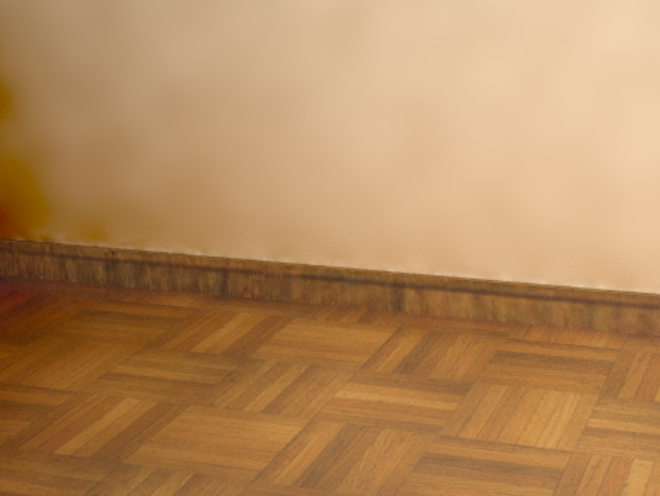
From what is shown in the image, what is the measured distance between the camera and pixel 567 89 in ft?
9.37

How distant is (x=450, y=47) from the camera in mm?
2930

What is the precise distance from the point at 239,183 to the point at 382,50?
514 mm

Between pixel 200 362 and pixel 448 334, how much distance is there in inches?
22.0

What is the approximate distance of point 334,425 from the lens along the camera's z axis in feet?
8.44

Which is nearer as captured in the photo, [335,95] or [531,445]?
[531,445]

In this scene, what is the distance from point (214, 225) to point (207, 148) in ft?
0.65

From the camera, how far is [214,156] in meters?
3.24

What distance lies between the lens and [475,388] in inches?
106

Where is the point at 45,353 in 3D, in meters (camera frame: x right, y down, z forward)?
(-0.63, 0.23, 3.01)

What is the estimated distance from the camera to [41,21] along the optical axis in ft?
10.9

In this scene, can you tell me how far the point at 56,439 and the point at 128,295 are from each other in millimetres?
827

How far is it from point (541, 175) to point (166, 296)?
1018 millimetres

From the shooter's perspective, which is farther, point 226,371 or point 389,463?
point 226,371

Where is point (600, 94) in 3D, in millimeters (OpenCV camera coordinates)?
(606, -340, 2828)

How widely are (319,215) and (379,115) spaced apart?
0.99 feet

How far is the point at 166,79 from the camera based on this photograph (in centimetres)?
323

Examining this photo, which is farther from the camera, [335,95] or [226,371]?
[335,95]

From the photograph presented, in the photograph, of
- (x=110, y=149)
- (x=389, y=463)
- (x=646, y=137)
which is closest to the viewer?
(x=389, y=463)

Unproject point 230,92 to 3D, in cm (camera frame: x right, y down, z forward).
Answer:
(-24, -38, 318)

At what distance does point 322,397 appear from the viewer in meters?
2.70

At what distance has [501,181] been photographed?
9.76 ft

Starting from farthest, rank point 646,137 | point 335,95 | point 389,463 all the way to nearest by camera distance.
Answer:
point 335,95
point 646,137
point 389,463
